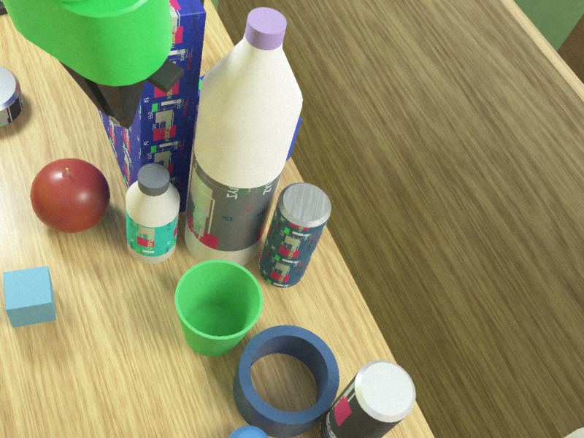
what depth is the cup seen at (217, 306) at 680 millimetres
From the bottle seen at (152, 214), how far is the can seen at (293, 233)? 140 millimetres
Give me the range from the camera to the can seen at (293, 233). 617 millimetres
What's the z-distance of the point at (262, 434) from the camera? 583 millimetres
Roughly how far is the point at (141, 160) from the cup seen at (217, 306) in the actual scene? 174 millimetres
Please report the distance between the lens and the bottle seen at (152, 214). 624 millimetres
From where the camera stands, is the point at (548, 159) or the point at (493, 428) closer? the point at (548, 159)
